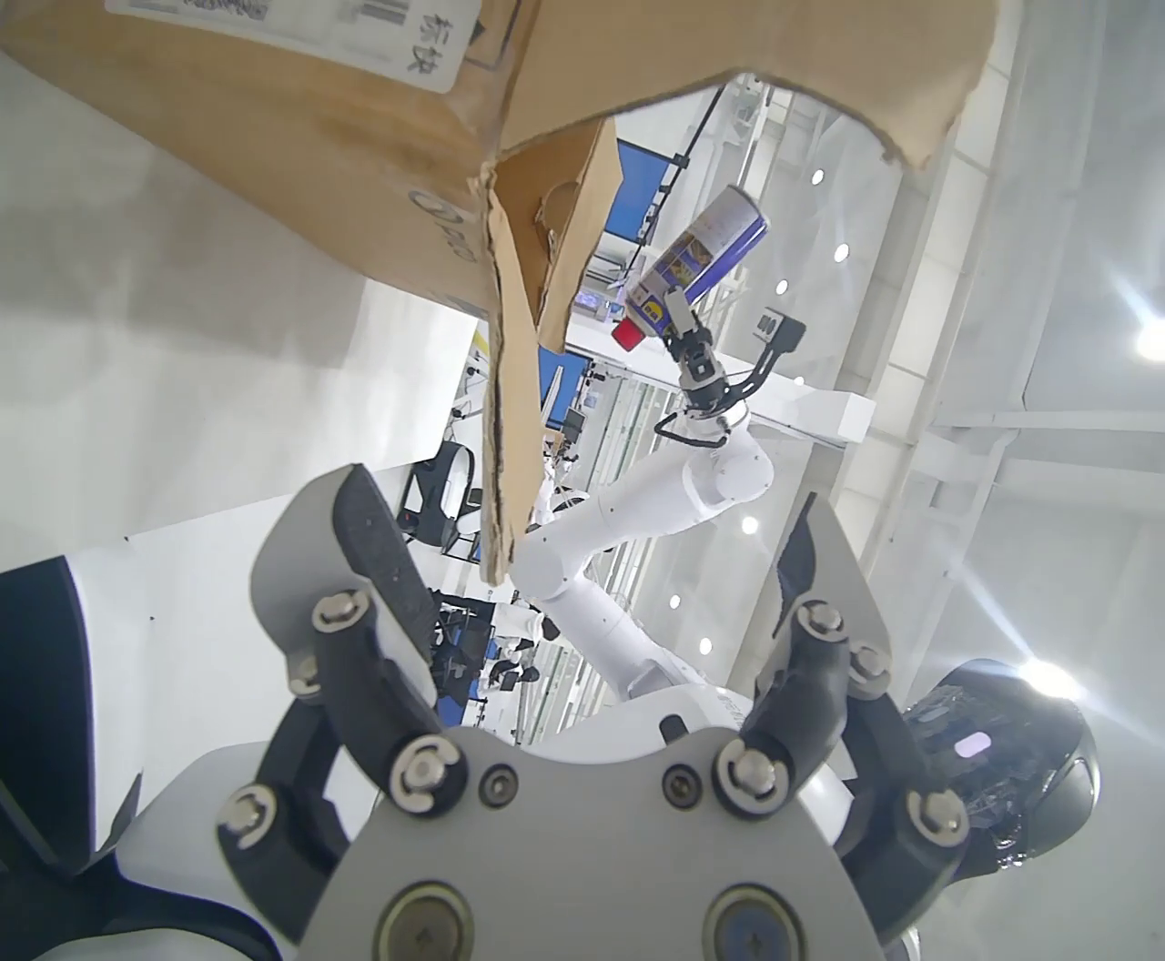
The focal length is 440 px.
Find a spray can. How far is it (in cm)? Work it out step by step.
Position in the image: (730, 225)
Edges: (665, 252), (706, 291)
Apparent size = sqrt((706 - 665)^2 + (291 - 252)^2) = 57 px
Actual size ≈ 6.0 cm
Distance from the camera = focal length * actual size / apparent size = 440 * 6.0 / 57 = 46.3 cm
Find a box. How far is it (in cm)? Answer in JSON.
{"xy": [467, 185], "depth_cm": 12.3}
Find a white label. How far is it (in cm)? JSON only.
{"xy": [410, 41], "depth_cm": 10.7}
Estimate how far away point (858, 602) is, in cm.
8.9
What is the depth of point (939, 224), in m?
4.49
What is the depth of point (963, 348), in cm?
466.6
